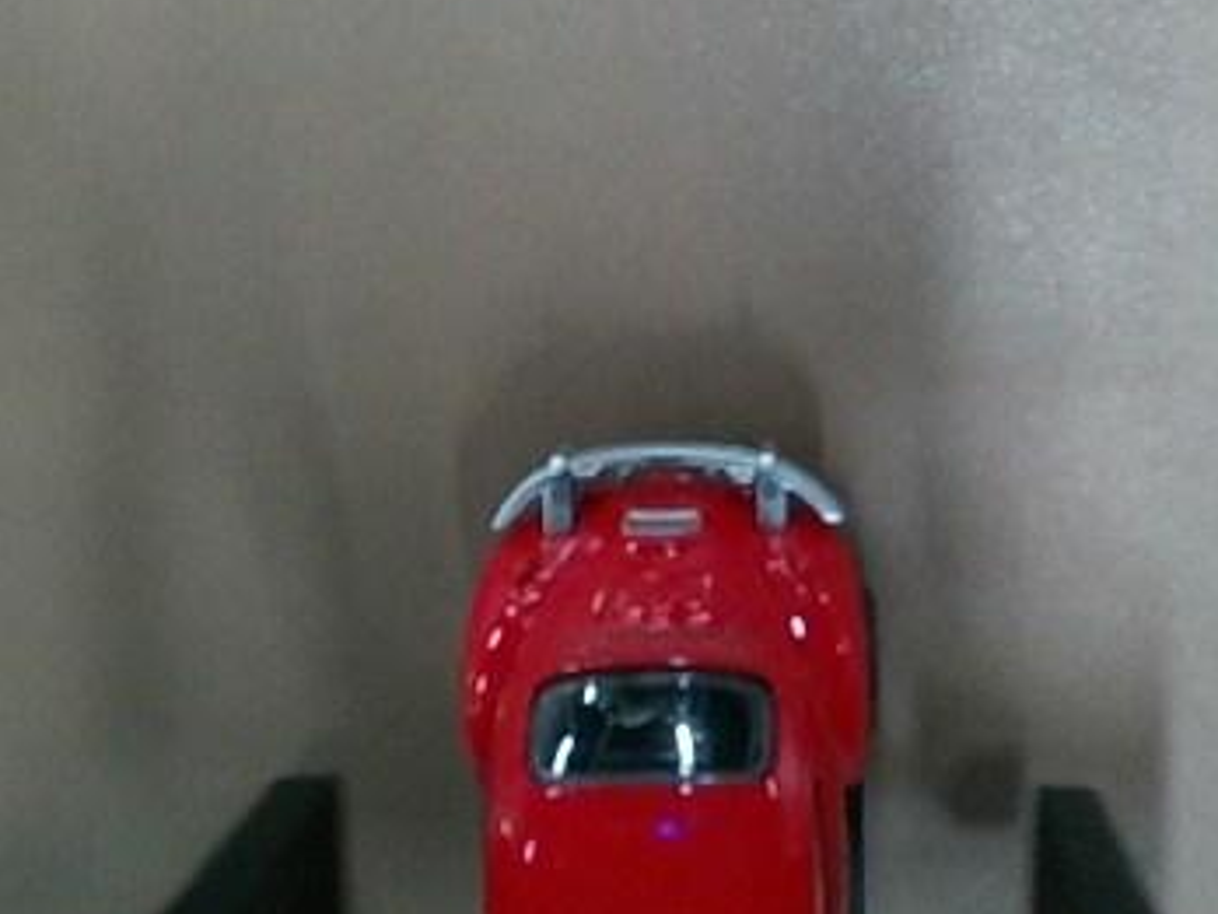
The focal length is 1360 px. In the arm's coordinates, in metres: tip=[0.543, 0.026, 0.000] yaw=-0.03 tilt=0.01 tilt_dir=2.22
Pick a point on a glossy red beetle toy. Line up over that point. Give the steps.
Glossy red beetle toy: at (666, 880)
Where the gripper would land: (699, 834)
Error right in the image ≈ 0.000 m
Error up in the image ≈ 0.016 m, ignoring height (the point only appears below the landing spot because of the viewpoint)
Image right, in the arm's axes = (cos(yaw), sin(yaw)) = (cos(-0.03), sin(-0.03)) = (1.000, -0.030)
Image up, in the arm's axes = (-sin(yaw), cos(yaw)) = (0.030, 1.000)
Move = error right × image right + error up × image up = 0.000 × (1.000, -0.030) + 0.016 × (0.030, 1.000) = (0.000, 0.016) m
New position = tip + move = (0.543, 0.026) + (0.000, 0.016) = (0.543, 0.042) m
Length of the move = √(0.000² + 0.016²) = 0.016 m
Lined up already (within 0.02 m)? 0.016 < 0.02, so yes
